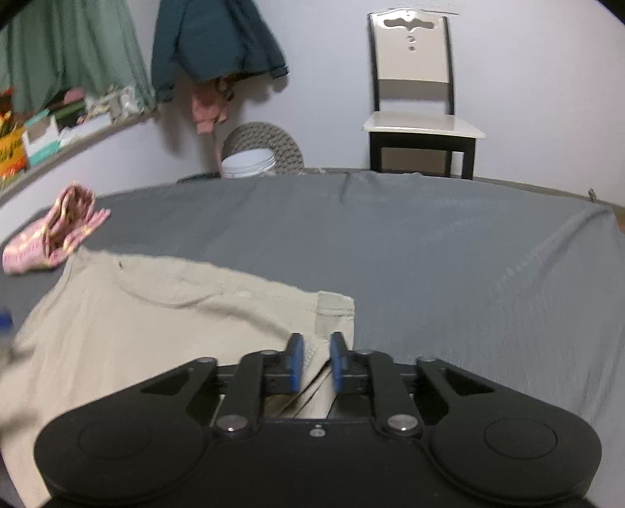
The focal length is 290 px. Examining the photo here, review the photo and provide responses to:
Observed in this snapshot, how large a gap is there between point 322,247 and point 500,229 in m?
0.18

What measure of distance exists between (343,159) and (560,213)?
1293mm

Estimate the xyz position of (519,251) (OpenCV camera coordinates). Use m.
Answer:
(0.188, -0.016, 0.224)

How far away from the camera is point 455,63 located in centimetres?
100.2

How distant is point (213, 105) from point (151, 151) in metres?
0.36

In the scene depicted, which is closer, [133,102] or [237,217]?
[237,217]

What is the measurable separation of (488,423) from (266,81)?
5.110 feet

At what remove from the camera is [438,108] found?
1121 mm

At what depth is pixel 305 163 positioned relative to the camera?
1.49 metres

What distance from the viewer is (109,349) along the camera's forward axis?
152 millimetres

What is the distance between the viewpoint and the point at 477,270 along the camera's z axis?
0.21 m

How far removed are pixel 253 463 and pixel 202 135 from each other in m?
1.61

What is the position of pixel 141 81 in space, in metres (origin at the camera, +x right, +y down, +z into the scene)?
(-0.782, -0.829, 0.909)

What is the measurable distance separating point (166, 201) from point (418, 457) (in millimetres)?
460

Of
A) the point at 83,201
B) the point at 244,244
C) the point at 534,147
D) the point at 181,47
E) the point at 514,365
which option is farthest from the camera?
the point at 534,147

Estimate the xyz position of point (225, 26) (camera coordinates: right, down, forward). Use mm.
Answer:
(-390, -1020, 858)

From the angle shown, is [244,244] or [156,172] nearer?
[244,244]

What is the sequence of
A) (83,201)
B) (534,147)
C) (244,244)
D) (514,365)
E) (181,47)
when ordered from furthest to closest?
(534,147)
(181,47)
(83,201)
(244,244)
(514,365)

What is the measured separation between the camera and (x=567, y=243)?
0.732 feet

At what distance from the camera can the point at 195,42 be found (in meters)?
0.83

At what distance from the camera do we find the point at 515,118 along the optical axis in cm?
107.4

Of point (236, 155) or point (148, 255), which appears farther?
point (236, 155)

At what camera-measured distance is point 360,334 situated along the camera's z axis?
18.4 cm
